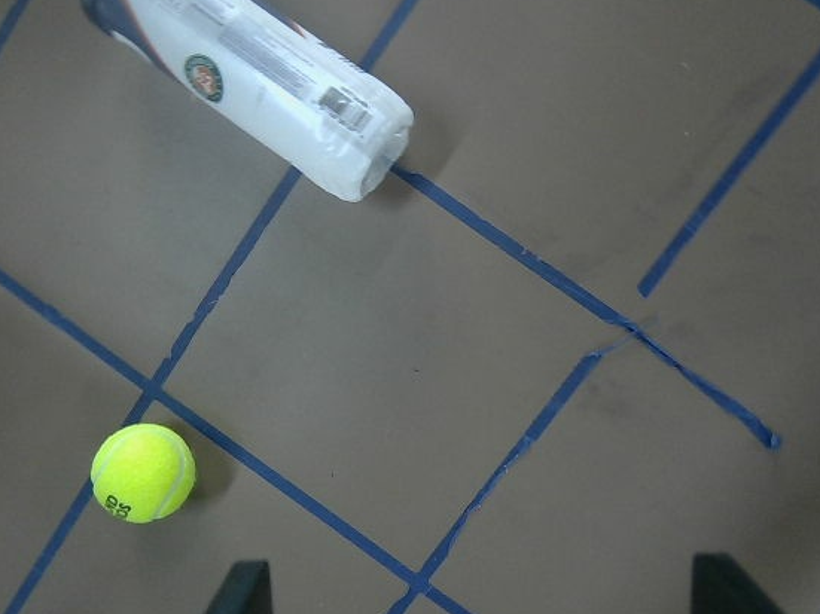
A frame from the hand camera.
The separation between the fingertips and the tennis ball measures three hundred sixty-four millimetres.
